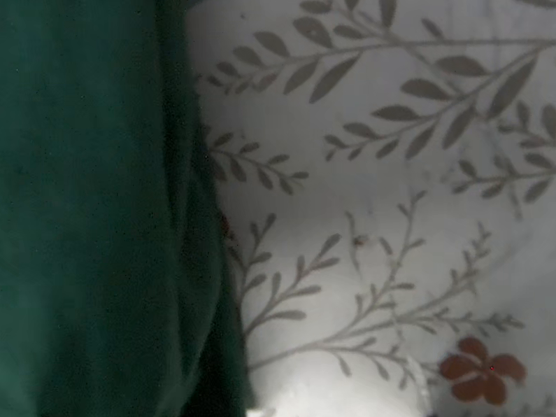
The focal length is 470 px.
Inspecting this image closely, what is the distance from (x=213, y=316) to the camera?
0.11 metres

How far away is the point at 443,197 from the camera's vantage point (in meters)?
0.10

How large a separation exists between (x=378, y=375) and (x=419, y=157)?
4.6 cm

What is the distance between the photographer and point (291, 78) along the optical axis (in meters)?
0.10

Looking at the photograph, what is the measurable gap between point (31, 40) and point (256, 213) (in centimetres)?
5.5

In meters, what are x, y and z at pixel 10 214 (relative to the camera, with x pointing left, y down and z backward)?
(0.047, 0.001, -0.078)

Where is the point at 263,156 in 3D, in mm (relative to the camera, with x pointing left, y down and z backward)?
(4, -11, -103)

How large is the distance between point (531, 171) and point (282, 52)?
0.171 ft

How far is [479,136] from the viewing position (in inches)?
3.62

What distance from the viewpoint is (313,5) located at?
0.09 m

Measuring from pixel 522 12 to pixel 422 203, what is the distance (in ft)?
0.12

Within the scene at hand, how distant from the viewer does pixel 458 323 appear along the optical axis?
101 mm

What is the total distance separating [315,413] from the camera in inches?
4.47

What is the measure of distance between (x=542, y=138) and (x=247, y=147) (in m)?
0.06

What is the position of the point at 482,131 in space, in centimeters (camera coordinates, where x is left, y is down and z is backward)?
(-3.8, -1.4, -9.2)

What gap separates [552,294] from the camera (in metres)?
0.10

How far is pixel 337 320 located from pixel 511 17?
6.6cm

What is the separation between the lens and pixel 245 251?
10.9cm
